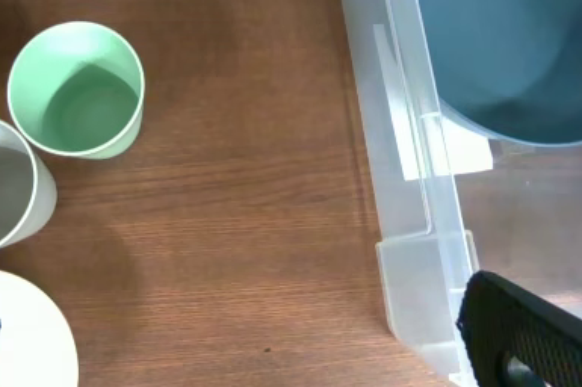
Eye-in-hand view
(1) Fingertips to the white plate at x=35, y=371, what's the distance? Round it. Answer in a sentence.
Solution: The distance separating the white plate from the fingertips is 27 cm.
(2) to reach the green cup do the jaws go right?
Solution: no
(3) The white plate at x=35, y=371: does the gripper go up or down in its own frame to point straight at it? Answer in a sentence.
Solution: To aim directly at the white plate at x=35, y=371, the end effector must shift, in its own frame, down.
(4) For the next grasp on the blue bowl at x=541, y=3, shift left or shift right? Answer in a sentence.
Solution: In this image, the blue bowl sits on the gripper's right.
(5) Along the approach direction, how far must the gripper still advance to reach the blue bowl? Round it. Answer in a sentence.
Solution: Measured along the approach axis, the fingertips are short of the blue bowl by 33 cm.
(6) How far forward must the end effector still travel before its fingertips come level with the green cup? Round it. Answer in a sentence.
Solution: The axial distance from the jaws to the green cup is 25 cm.
